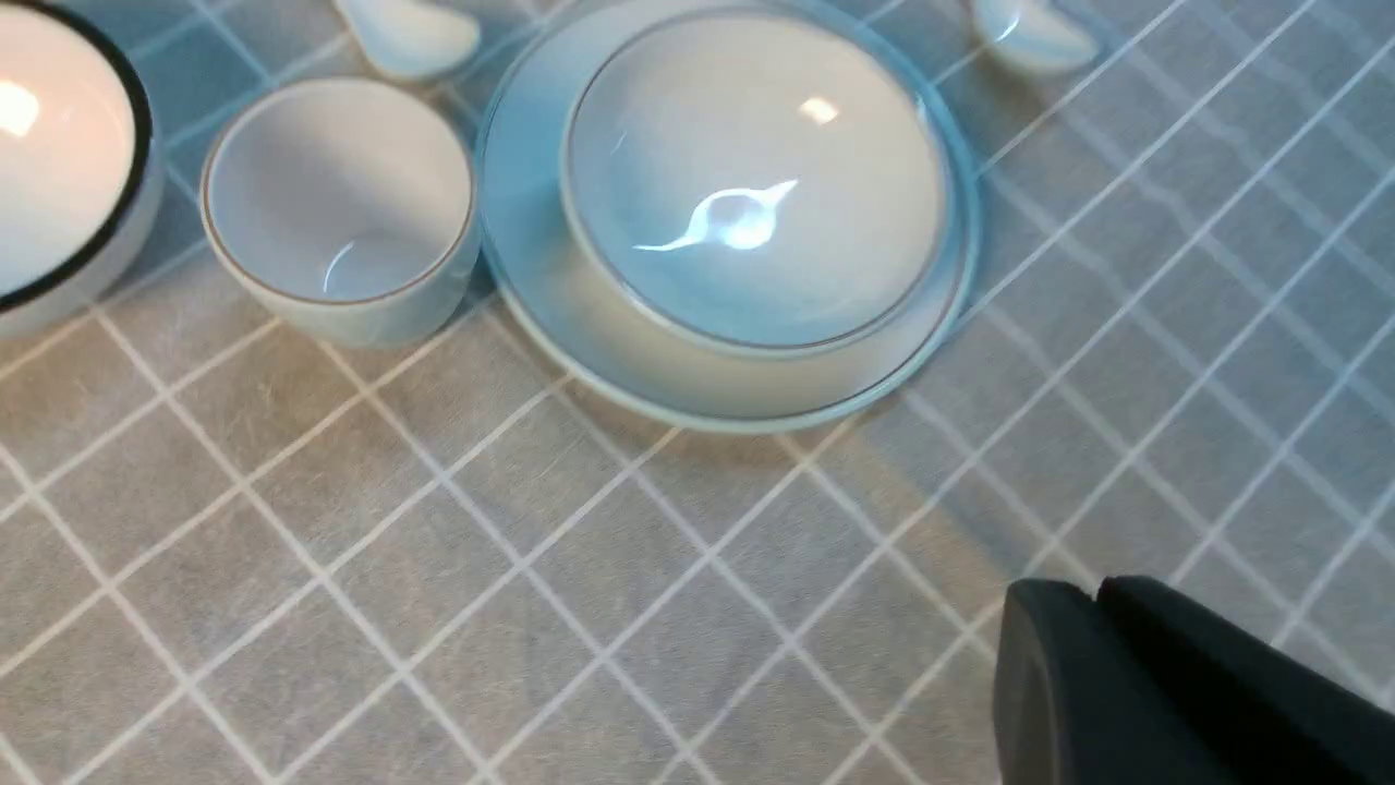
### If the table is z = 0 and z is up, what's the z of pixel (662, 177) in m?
0.019 meters

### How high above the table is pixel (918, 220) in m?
0.044 meters

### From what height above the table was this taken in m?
0.326 meters

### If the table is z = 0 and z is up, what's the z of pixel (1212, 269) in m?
0.000 meters

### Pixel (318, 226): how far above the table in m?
0.022 meters

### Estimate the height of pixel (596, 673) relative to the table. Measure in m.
0.000 meters

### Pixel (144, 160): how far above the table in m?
0.050 meters

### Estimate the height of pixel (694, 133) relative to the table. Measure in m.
0.024 meters

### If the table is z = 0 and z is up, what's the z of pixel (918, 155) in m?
0.046 meters

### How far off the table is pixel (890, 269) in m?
0.038 meters

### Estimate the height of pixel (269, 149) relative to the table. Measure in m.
0.062 meters

